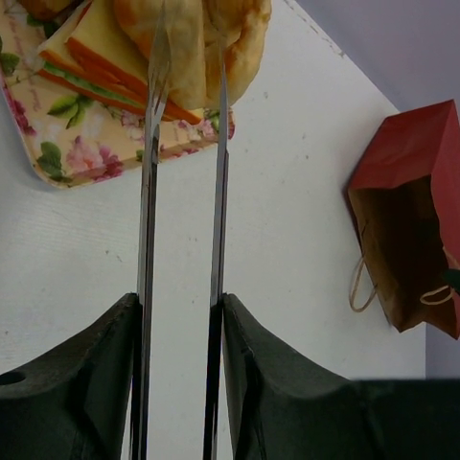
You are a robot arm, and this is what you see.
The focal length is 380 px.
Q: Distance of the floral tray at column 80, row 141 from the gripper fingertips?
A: Close to 17.9 cm.
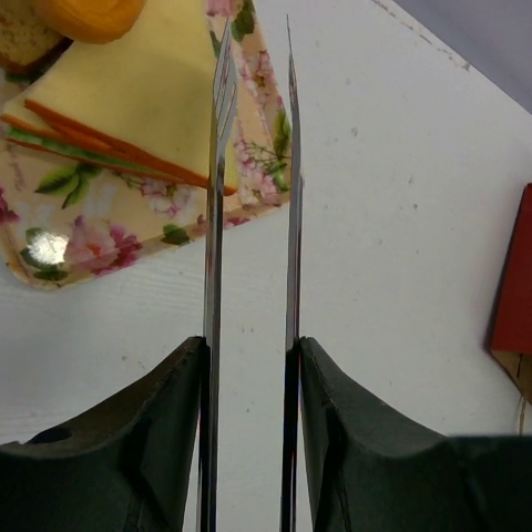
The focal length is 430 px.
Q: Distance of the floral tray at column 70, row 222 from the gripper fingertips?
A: Close to 15.9 cm.
